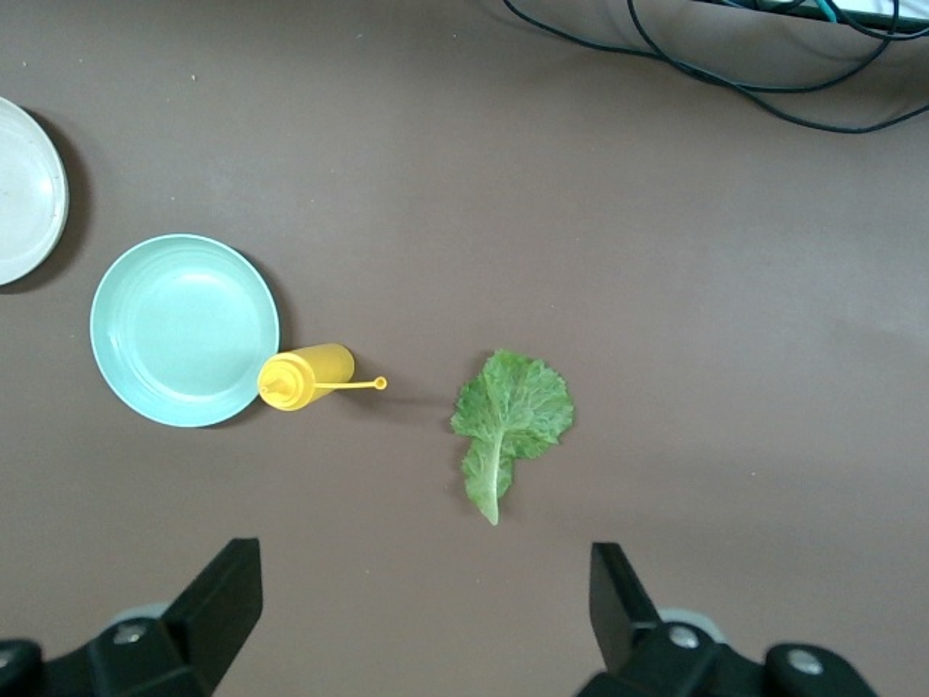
gripper tip distance to the yellow squeeze bottle at (298, 376)	12.3 inches
left or right from the jaws to the green lettuce leaf at (514, 410)	right
remaining stroke from the jaw tips to the green lettuce leaf at (514, 410)	16.2 inches
